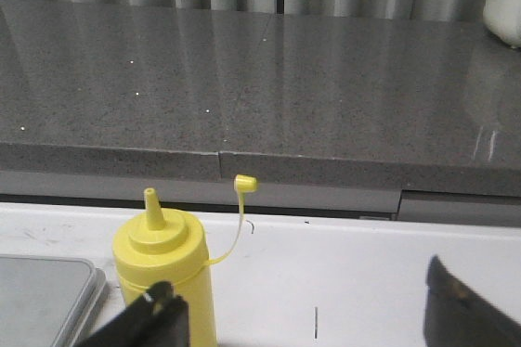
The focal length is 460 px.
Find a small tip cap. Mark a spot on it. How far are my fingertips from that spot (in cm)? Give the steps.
Where the fingertips would meet: pixel (306, 311), depth ~ 11.7 cm
Small tip cap: pixel (244, 185), depth ~ 26.6 cm
Forward = object depth - fingertip depth = 26.6 - 11.7 = 14.9 cm
Right of the fingertips ~ -3.2 cm
Down from the fingertips ~ -3.2 cm
Distance = sqrt(forward**2 + right**2 + down**2) = sqrt(14.9**2 + (-3.2)**2 + (-3.2)**2) = 15.6 cm
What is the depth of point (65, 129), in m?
0.566
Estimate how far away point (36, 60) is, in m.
0.747
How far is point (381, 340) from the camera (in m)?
0.437
